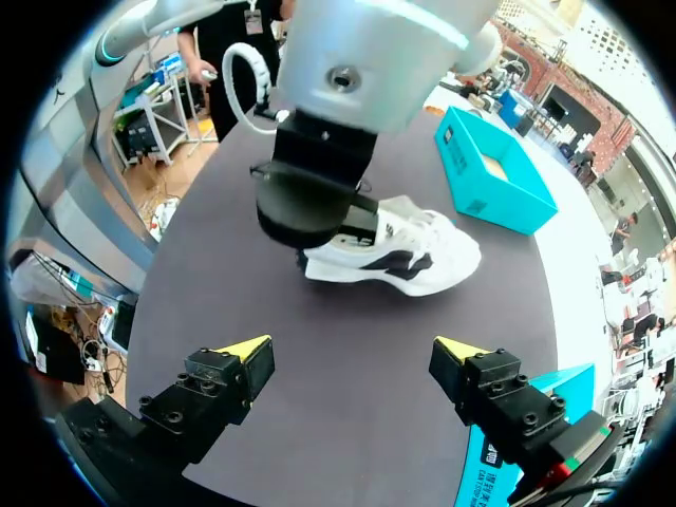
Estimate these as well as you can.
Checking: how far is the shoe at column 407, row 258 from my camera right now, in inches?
Approximately 10.8 in.
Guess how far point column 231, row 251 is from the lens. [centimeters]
Looks like 35.3 cm.
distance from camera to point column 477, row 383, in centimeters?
Roughly 6.0 cm from the viewpoint.
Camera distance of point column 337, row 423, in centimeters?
Around 26.3 cm.
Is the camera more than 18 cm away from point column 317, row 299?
yes
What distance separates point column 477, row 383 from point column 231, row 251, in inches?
About 15.6 in apart.
